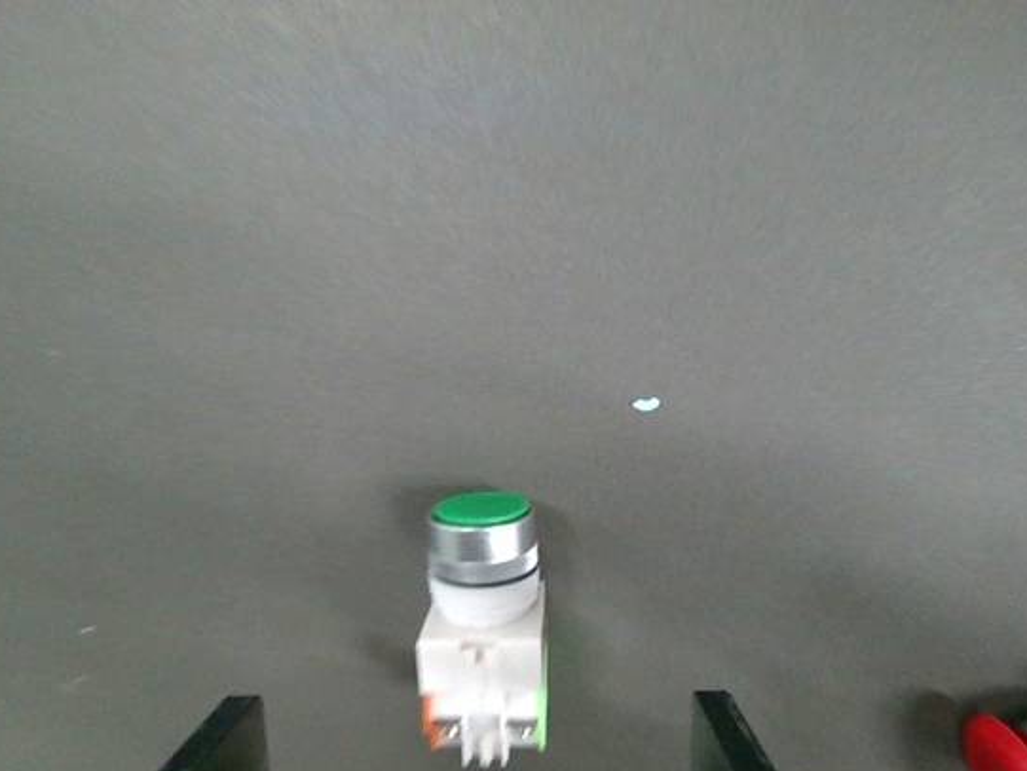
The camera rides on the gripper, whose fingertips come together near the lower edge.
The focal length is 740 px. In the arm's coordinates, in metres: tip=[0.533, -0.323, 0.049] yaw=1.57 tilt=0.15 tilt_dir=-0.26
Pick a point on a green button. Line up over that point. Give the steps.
Green button: at (481, 610)
Where the gripper would land: (488, 701)
Offset right in the image ≈ -0.002 m
Offset up in the image ≈ 0.022 m
Image right, in the arm's axes = (cos(yaw), sin(yaw)) = (cos(1.57), sin(1.57)) = (0.001, 1.000)
Image up, in the arm's axes = (-sin(yaw), cos(yaw)) = (-1.000, 0.001)
Move = offset right · image right + offset up · image up = -0.002 · (0.001, 1.000) + 0.022 · (-1.000, 0.001) = (-0.022, -0.002) m
Goal = tip + move = (0.533, -0.323) + (-0.022, -0.002) = (0.511, -0.325) m
Length of the move = √((-0.022)² + (-0.002)²) = 0.022 m
Lined up already (within 0.02 m)? 0.022 ≥ 0.02, so no
